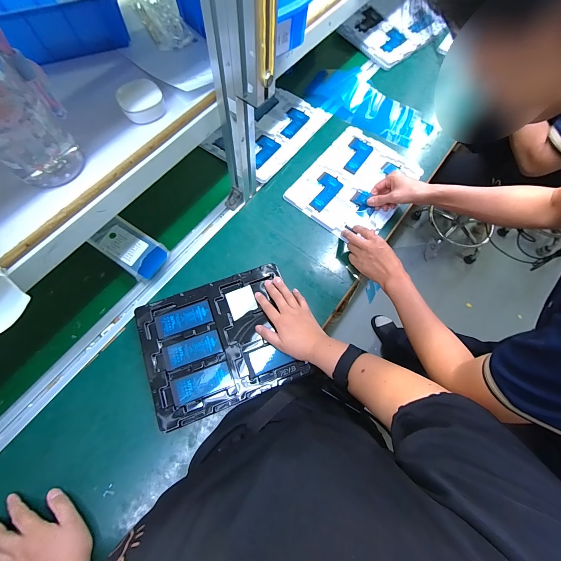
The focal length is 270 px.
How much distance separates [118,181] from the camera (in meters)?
0.37

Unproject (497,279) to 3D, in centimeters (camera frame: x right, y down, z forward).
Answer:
(108.8, -0.5, 137.4)

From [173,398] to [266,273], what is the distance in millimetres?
273

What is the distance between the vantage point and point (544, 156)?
2.328 feet

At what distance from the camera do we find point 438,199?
557 mm

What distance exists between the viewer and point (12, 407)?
1.484 ft

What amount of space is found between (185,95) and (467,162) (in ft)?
3.48

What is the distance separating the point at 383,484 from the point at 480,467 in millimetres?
66

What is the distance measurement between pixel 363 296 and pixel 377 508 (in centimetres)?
119.5

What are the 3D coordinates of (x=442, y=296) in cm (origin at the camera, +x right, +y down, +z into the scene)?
(83.0, 8.3, 140.4)

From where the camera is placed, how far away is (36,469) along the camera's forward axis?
42.6 centimetres

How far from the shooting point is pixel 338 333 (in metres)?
1.35

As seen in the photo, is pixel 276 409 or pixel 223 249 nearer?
pixel 276 409

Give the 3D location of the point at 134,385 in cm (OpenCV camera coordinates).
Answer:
(-25.1, 18.1, 47.2)

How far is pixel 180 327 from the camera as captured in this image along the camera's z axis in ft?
1.62

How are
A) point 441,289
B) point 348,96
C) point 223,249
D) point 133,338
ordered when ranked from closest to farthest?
point 133,338 → point 223,249 → point 348,96 → point 441,289

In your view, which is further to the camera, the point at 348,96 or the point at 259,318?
the point at 348,96

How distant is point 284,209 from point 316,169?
0.440 feet

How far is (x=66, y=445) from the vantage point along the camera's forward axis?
44.2 centimetres

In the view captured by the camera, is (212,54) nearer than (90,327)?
Yes

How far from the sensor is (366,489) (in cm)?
18.9

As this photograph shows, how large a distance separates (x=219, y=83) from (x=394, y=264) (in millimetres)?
417

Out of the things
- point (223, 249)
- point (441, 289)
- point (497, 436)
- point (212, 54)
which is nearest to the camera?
point (497, 436)
